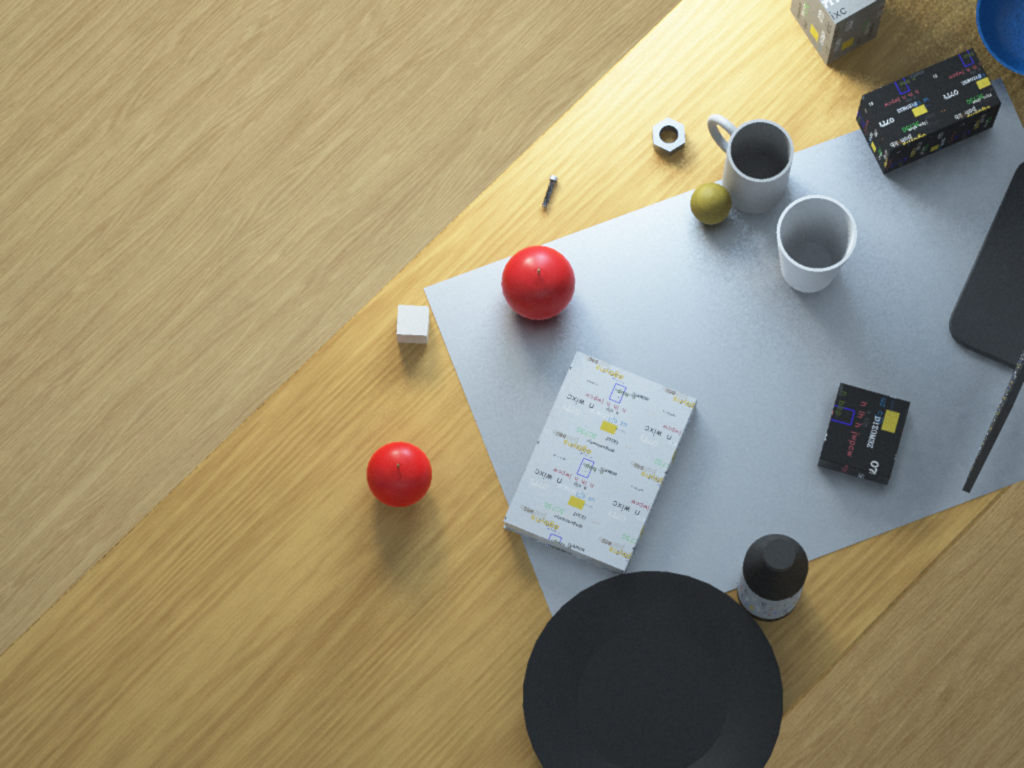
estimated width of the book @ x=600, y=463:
0.13 m
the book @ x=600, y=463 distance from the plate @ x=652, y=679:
0.22 m
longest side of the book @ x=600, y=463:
0.20 m
